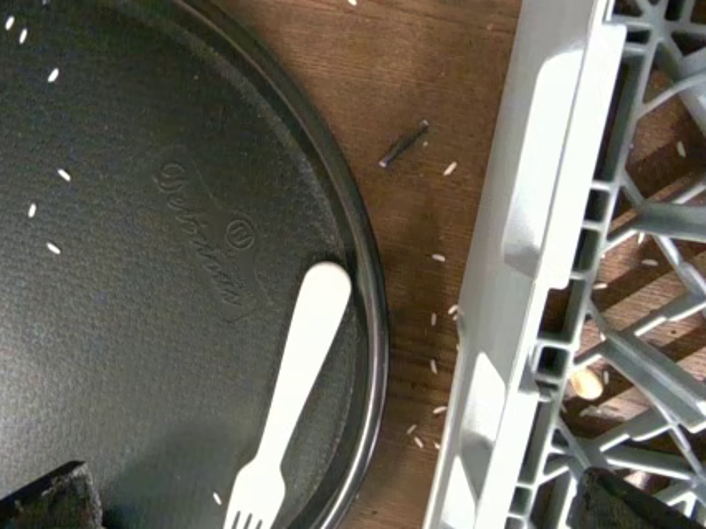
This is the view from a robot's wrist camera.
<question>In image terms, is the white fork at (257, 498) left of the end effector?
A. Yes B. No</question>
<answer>A. Yes</answer>
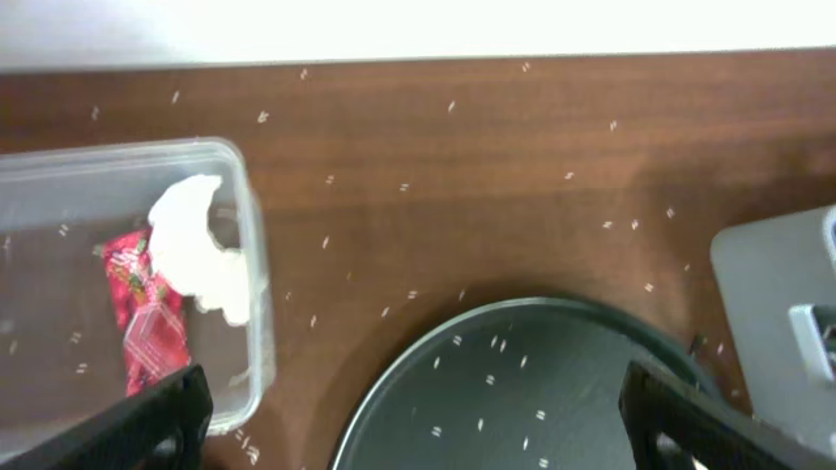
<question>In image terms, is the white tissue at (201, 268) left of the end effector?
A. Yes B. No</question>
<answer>A. Yes</answer>
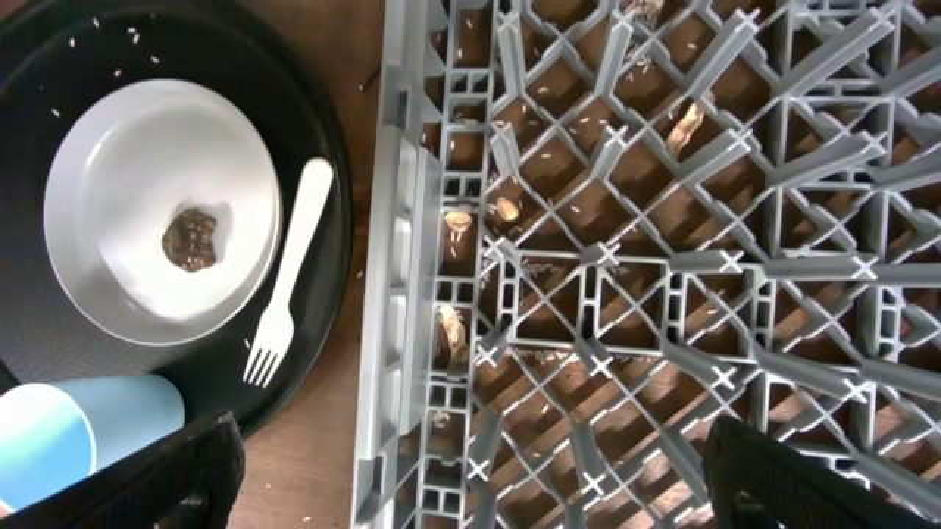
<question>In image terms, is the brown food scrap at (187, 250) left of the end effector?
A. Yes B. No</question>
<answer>A. Yes</answer>
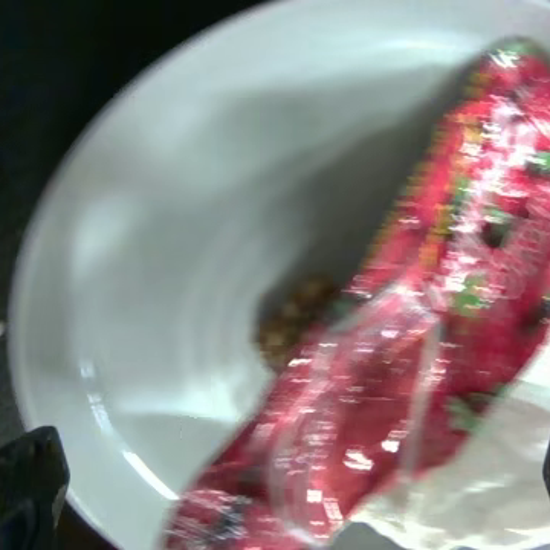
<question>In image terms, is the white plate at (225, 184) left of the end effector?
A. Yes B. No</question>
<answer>A. Yes</answer>
